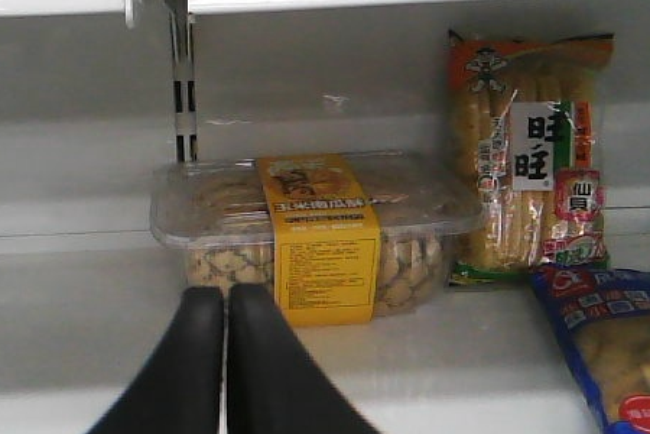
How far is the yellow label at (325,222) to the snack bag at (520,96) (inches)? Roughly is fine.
8 inches.
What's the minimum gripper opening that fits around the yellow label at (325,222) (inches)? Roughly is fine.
3 inches.
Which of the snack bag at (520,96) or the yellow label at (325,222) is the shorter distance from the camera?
The yellow label.
